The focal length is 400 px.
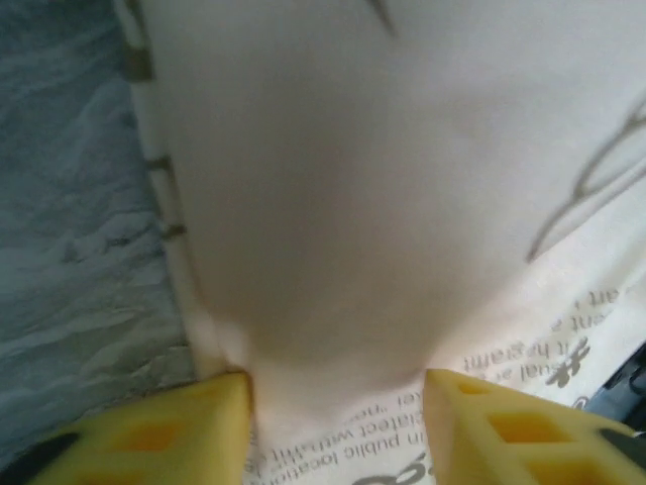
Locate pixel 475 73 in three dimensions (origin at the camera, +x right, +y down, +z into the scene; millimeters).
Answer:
(27, -31, 72)

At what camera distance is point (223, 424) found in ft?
0.248

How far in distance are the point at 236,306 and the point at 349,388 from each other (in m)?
0.038

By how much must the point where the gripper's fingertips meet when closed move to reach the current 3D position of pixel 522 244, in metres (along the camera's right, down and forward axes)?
(0.046, -0.035, 0.003)

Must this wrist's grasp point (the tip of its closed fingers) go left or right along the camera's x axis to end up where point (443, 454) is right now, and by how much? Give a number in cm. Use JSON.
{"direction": "right", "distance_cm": 2.2}

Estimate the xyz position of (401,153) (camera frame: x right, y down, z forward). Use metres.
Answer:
(0.013, -0.016, 0.072)

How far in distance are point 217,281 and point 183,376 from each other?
0.023 meters

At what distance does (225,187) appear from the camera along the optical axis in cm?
6.4

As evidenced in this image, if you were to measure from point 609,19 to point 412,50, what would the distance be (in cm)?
4.8

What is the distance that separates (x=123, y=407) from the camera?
0.237ft

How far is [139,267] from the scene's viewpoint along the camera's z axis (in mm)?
64

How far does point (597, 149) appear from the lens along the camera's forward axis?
0.094m

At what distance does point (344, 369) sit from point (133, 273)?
0.172 feet

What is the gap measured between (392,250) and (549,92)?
0.046 metres

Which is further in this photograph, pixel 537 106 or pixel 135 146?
pixel 537 106

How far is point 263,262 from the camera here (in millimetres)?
74

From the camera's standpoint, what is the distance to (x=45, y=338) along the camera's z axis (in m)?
0.060

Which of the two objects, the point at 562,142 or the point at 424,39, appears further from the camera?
the point at 562,142

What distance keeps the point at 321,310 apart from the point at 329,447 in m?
0.045

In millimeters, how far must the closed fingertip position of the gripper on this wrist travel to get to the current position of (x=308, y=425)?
13

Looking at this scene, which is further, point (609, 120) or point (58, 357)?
point (609, 120)

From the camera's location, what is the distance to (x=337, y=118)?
2.52 inches

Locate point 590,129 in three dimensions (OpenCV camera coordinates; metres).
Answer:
(0.061, -0.026, 0.091)

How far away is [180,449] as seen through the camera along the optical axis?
0.195ft
